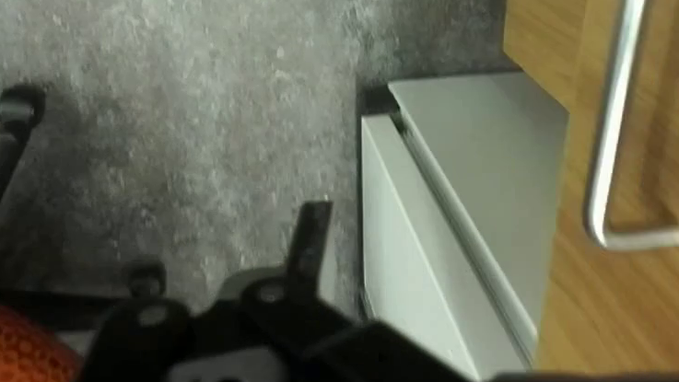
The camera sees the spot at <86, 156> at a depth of 103.1 centimetres.
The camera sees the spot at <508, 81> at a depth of 99.3 centimetres.
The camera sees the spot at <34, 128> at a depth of 99.8 centimetres.
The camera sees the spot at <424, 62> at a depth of 100.8 centimetres.
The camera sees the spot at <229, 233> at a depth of 112.8 centimetres.
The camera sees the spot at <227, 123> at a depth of 102.5 centimetres.
